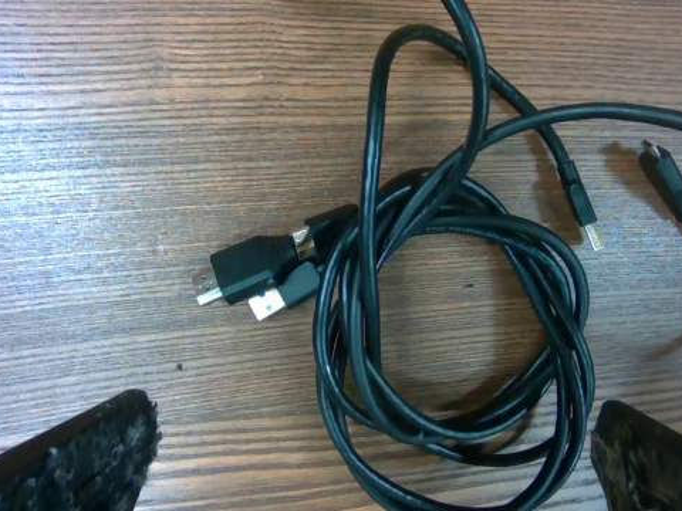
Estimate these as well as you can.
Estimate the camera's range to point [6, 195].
Approx. 0.180 m.

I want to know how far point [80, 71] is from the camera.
Approx. 0.179 m.

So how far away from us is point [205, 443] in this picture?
Approx. 0.194 m.

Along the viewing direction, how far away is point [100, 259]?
Approx. 0.185 m.

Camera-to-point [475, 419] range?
Approx. 0.191 m.

